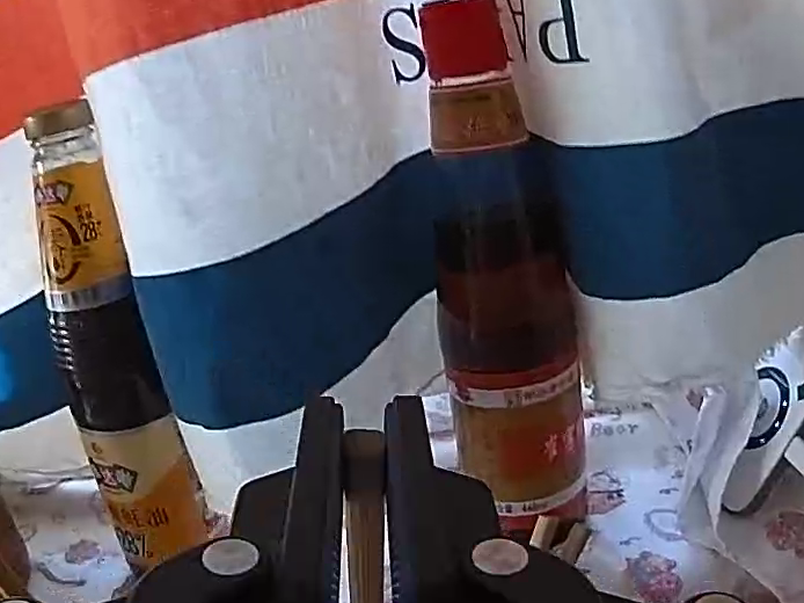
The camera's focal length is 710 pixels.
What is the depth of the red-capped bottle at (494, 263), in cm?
30.7
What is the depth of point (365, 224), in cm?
28.6
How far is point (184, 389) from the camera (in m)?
0.265
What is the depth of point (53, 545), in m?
0.366
